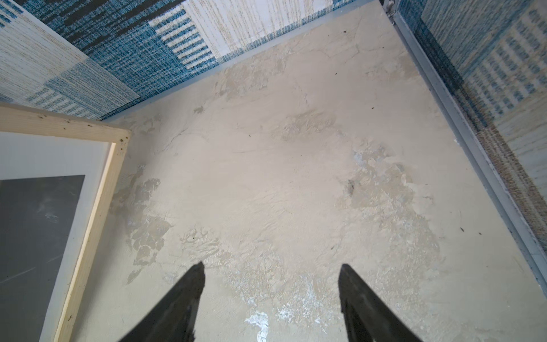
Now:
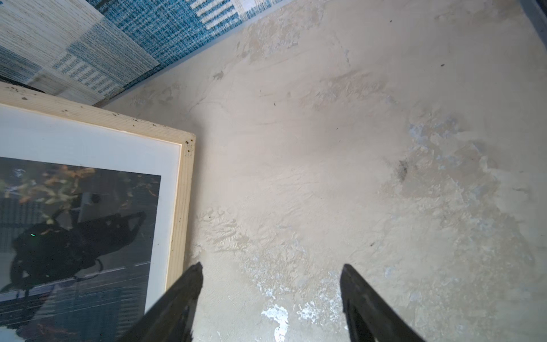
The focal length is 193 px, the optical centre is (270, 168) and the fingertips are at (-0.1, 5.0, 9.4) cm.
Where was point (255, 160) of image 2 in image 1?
[235, 184]
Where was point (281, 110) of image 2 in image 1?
[255, 140]
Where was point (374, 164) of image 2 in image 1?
[330, 183]
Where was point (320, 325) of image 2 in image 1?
[296, 323]
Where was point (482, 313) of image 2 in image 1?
[410, 292]
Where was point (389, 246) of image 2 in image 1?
[345, 248]
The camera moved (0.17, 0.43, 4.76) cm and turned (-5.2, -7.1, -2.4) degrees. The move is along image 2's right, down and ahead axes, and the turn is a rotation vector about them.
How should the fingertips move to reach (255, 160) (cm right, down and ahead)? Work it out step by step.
Same point in image 1: (235, 184)
Lens distortion: small
With the camera's turn undone = (235, 184) rotated by (5.2, 7.1, 2.4) degrees = (259, 165)
Parallax in y = 165 − 160 = 5 px, too small to triangulate
Depth by eye ≈ 28.0 cm
Right of the camera = (x − centre x) × depth ÷ focal length = (255 − 270) × 28.0 ÷ 193 = -2.2 cm
Down from the camera = (y − centre y) × depth ÷ focal length = (160 − 168) × 28.0 ÷ 193 = -1.2 cm
Offset = (right, down, depth) − fingertips = (-2.2, -1.2, 28.0) − (-0.1, 5.0, 9.4) = (-2.1, -6.2, 18.6) cm
If I closed now, would that point be between the fingertips? no
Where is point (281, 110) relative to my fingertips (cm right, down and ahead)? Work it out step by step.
Same point in image 1: (255, 140)
Lens distortion: small, but non-square pixels can throw off triangulation
Depth by eye ≈ 28.0 cm
Right of the camera ≈ 1.6 cm
Down from the camera ≈ -8.0 cm
Offset = (right, down, depth) − fingertips = (1.6, -8.0, 28.0) − (-0.1, 5.0, 9.4) = (1.7, -13.0, 18.6) cm
If I closed now, would that point be between the fingertips? no
